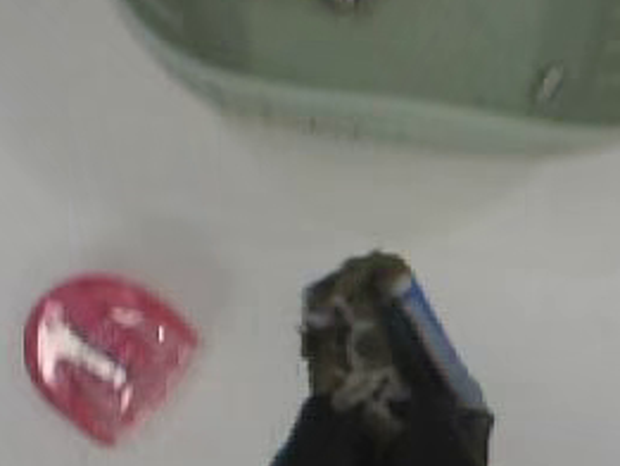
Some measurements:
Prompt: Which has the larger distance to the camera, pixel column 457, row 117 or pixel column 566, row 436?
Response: pixel column 566, row 436

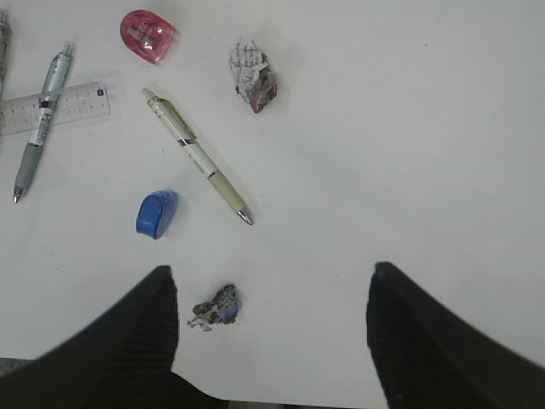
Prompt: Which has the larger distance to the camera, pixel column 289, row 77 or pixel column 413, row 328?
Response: pixel column 289, row 77

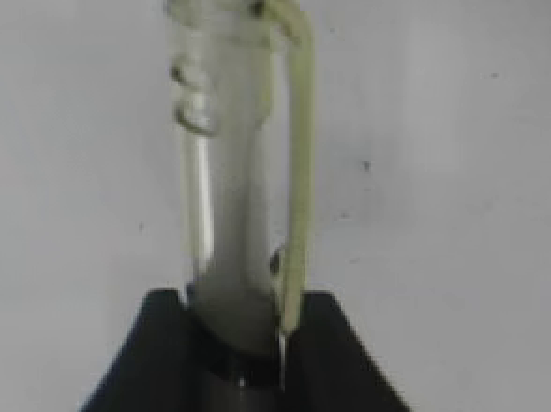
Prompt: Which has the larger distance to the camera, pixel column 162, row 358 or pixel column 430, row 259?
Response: pixel column 430, row 259

